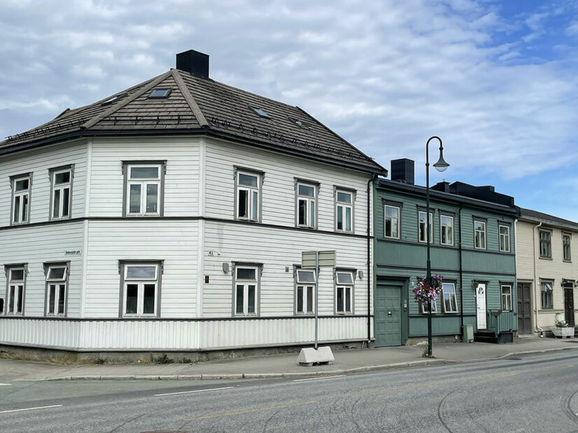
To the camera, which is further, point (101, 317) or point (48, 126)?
point (48, 126)

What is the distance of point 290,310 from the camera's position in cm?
2313

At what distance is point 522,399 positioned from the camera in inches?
504

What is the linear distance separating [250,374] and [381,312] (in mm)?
11042

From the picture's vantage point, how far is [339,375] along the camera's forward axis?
58.0 ft

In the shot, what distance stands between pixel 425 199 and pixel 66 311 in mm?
16568

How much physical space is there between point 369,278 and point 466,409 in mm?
14848

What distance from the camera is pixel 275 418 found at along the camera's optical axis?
10.2 m

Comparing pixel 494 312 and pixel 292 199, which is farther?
pixel 494 312

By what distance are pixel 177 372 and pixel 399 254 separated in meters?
13.3

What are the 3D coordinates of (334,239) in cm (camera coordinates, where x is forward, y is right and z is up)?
(2507, 176, -90)

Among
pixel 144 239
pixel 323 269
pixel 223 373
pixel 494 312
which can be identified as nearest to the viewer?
pixel 223 373

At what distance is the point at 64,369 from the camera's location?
18.5m

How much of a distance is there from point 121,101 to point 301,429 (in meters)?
16.4

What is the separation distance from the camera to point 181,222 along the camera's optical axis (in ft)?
67.1

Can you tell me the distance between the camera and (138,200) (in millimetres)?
20750

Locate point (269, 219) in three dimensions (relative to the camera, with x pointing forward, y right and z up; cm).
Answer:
(2279, -70, -11)

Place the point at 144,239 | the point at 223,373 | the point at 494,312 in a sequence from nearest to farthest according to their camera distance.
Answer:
1. the point at 223,373
2. the point at 144,239
3. the point at 494,312

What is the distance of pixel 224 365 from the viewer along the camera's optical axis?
63.0 ft

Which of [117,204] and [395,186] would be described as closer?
[117,204]

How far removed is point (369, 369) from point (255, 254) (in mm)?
5511

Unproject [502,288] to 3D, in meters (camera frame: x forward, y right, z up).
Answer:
(34.54, 11.32, -3.81)

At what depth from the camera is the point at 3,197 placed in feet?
78.5
